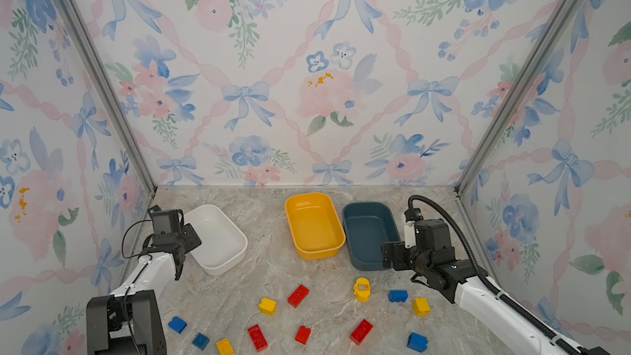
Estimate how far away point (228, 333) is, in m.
0.886
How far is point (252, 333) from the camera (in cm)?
86.2
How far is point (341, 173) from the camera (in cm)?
122.3
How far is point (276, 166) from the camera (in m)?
1.196
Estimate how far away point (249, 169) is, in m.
1.204
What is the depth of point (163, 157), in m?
1.158
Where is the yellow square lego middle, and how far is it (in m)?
(267, 306), 0.909 m
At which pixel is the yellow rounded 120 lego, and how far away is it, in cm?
(362, 285), 94.6 cm
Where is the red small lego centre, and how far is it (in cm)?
(303, 333), 88.1 cm
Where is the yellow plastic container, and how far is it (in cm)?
(315, 226), 116.4 cm
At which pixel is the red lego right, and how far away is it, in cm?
(364, 326), 88.0 cm
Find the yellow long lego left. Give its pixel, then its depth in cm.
(224, 345), 84.8 cm
